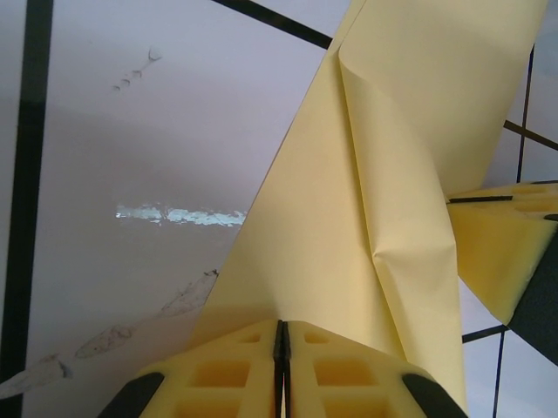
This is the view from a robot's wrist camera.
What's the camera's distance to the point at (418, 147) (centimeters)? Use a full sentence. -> The point at (418, 147) sits 10.7 centimeters from the camera.
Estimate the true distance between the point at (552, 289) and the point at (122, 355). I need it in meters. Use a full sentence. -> In the real scene, the point at (552, 289) and the point at (122, 355) are separated by 0.111 meters, point to point.
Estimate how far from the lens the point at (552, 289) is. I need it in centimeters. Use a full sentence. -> Seen from the camera, the point at (552, 289) lies at a depth of 9.4 centimeters.
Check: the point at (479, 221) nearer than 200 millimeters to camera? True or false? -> True.
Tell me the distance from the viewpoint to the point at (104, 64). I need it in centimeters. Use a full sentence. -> In camera coordinates, the point at (104, 64) has a depth of 6.8 centimeters.
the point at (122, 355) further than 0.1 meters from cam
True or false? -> False.
